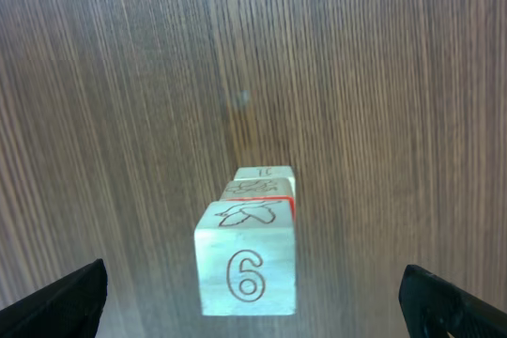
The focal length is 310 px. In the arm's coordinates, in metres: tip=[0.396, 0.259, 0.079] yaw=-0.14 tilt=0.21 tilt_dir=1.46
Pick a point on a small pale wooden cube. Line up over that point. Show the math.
Small pale wooden cube: at (244, 240)
Spot straight below the gripper: (252, 279)
Error right in the image ~ -0.003 m
Error up in the image ~ 0.014 m
Image right, in the arm's axes = (cos(yaw), sin(yaw)) = (cos(-0.14), sin(-0.14)) = (0.990, -0.140)
Image up, in the arm's axes = (-sin(yaw), cos(yaw)) = (0.140, 0.990)
Move = error right * image right + error up * image up = -0.003 * (0.990, -0.140) + 0.014 * (0.140, 0.990) = (-0.001, 0.014) m
Goal = tip + move = (0.396, 0.259) + (-0.001, 0.014) = (0.395, 0.273) m
Distance to move = sqrt((-0.001)**2 + 0.014**2) = 0.014 m
Lined up already (within 0.02 m)? 0.014 < 0.02, so yes
